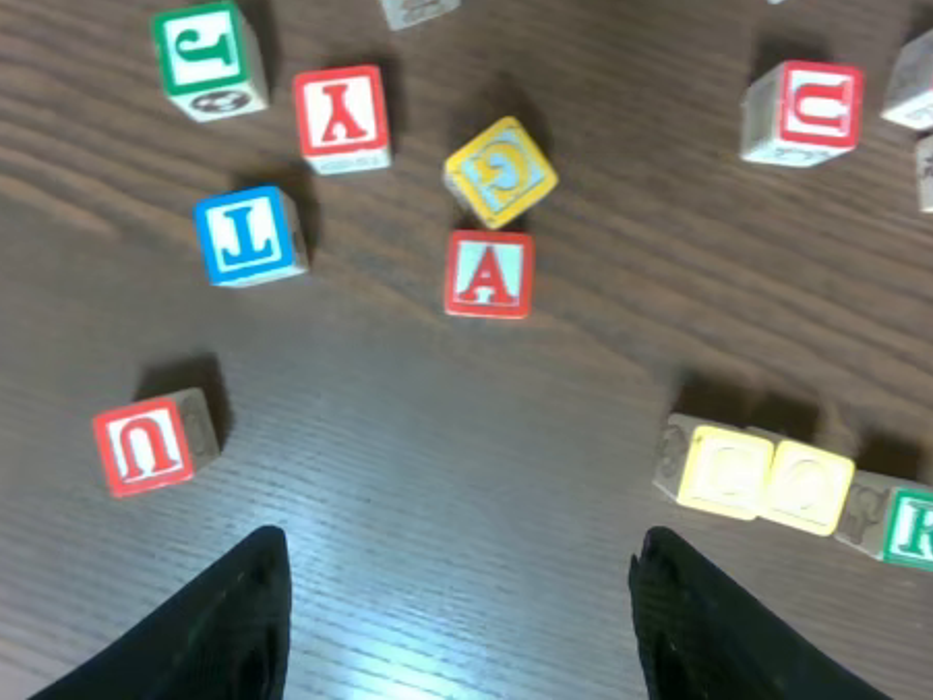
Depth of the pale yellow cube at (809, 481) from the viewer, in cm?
Around 24.4 cm

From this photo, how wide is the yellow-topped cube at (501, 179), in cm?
Around 3.2 cm

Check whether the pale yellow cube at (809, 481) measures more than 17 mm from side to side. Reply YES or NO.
YES

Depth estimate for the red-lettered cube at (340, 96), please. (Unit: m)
Around 0.235 m

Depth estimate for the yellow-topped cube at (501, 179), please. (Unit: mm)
Around 238 mm

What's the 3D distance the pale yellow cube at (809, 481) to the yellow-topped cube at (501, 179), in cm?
Around 15.7 cm

